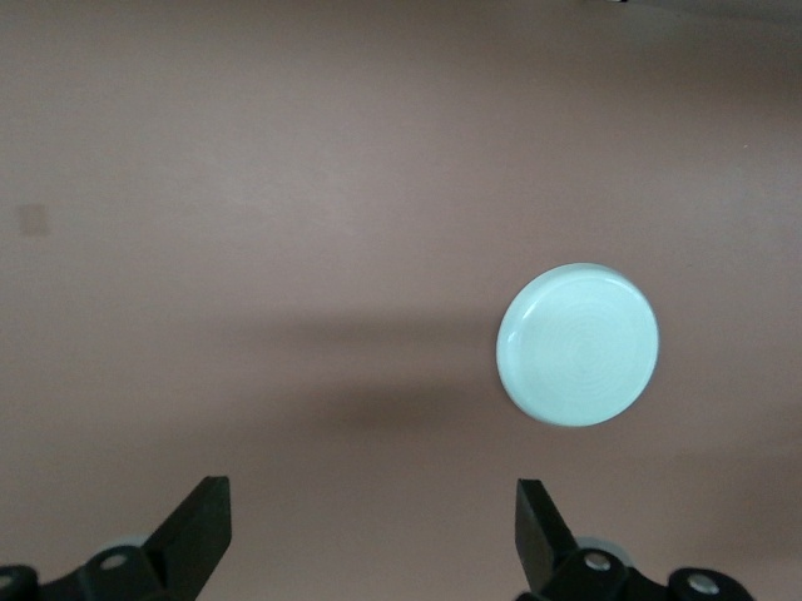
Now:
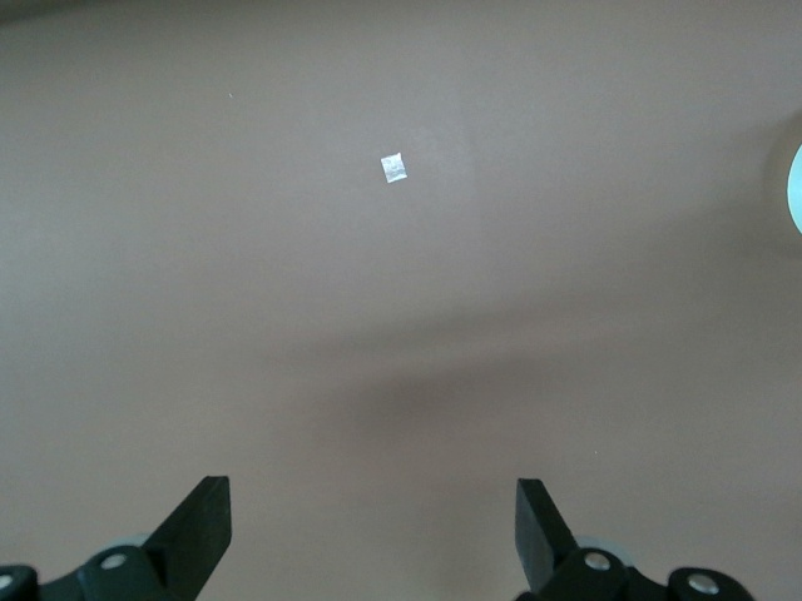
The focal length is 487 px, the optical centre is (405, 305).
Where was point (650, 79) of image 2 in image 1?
[367, 191]
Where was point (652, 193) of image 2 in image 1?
[353, 316]
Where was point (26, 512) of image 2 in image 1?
out of view
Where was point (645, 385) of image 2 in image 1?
[320, 529]
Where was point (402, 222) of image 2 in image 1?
[43, 293]
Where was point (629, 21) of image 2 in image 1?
[351, 123]
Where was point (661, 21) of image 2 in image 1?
[385, 132]
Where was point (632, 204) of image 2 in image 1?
[329, 325]
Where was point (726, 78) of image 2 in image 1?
[447, 209]
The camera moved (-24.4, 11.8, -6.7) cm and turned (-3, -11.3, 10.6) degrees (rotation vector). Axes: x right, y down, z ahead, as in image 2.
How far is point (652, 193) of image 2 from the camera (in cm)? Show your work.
Match in image 1: (353, 316)
Lens distortion: small
With the camera's turn undone = (353, 316) rotated by (3, 11.3, -10.6) degrees = (449, 291)
Shift in x = 449 - 652 = -203 px
Pixels from centre = 449 - 405 = 44 px
Depth = (focal length × move right - pixels from centre × move ahead) / shift = (487 × (-24.4) - 44 × (-6.7)) / (-203) = (-11882.8 - (-294.8)) / (-203) = -11588 / (-203) = 57.1 cm
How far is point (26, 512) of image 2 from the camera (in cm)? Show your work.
Match in image 1: out of view, so can't triangulate
Depth by eye ≈ 67.0 cm
